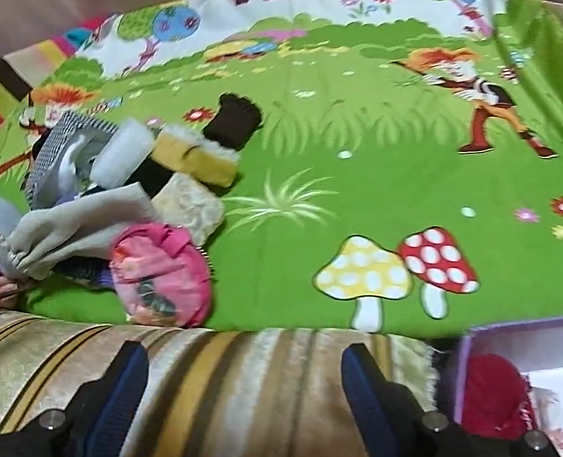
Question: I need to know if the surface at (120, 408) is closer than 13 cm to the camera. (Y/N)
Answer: Y

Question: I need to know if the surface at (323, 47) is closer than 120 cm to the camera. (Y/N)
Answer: Y

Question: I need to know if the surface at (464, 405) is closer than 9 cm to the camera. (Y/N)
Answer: N

